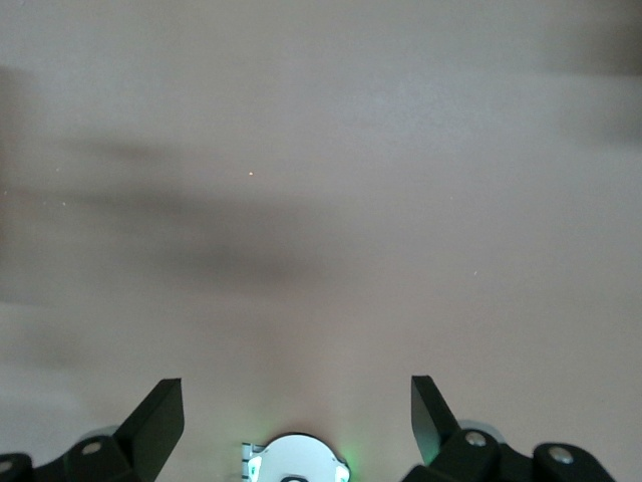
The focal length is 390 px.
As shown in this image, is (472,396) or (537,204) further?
(472,396)

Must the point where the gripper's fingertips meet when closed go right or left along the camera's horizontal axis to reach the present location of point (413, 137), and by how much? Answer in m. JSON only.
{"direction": "right", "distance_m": 0.146}

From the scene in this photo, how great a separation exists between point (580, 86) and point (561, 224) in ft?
0.657

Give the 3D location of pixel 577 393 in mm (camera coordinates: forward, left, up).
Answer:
(664, -439, -260)

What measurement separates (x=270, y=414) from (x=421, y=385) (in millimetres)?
625

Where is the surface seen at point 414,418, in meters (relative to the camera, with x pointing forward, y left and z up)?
(0.149, -0.035, -0.068)

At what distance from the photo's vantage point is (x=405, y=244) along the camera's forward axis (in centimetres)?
61.8

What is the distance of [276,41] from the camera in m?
0.556

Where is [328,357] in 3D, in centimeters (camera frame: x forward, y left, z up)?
(67.3, -0.9, -20.0)

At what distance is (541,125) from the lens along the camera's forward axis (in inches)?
22.21

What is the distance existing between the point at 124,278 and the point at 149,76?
0.329 m

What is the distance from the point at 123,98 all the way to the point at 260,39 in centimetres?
22.7

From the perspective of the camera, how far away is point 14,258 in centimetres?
65.8

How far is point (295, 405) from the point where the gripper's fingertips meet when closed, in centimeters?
58.5

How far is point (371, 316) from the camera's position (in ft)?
2.132

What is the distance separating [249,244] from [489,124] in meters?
0.410

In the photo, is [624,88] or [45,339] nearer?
[624,88]

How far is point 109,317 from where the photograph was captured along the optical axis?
676 millimetres

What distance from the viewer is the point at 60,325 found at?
0.685 m

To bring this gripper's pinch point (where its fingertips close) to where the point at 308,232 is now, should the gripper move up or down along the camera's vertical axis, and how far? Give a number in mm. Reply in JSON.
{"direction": "up", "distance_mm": 76}

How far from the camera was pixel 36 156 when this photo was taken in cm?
61.4

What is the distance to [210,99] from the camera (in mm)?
580

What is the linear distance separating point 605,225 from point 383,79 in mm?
408

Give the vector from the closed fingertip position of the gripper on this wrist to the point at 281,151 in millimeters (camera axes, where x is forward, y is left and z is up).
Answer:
(429, 53, 199)
